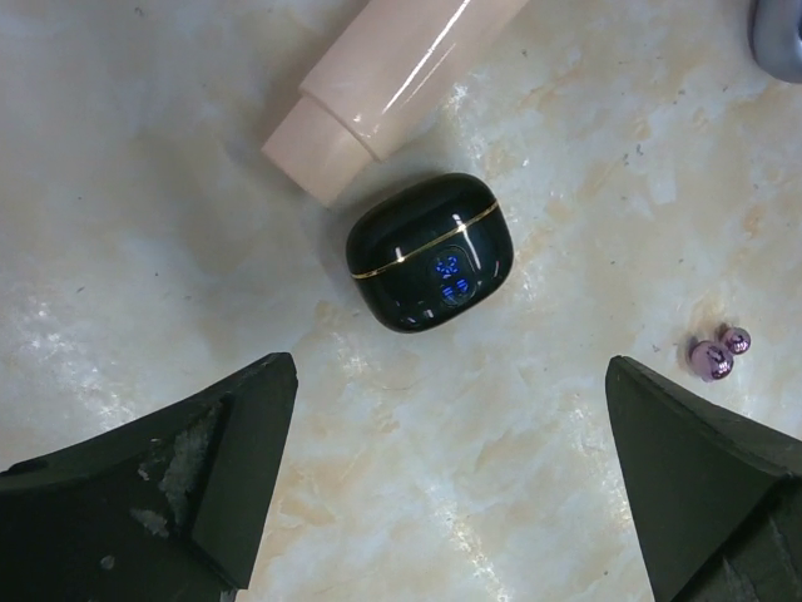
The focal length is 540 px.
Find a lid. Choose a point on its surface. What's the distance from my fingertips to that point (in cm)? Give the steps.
Where the fingertips would meet: pixel (446, 371), depth: about 14.9 cm
Lid: pixel (313, 147), depth: about 14.5 cm
Ahead = object depth - fingertip depth = 14.5 - 14.9 = -0.4 cm
Right of the fingertips: about -3.6 cm
Down from the fingertips: about -6.1 cm
Distance = sqrt(ahead^2 + right^2 + down^2) = sqrt((-0.4)^2 + (-3.6)^2 + (-6.1)^2) = 7.1 cm
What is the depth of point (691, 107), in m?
0.21
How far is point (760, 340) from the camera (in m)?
0.27
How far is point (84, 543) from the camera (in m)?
0.07
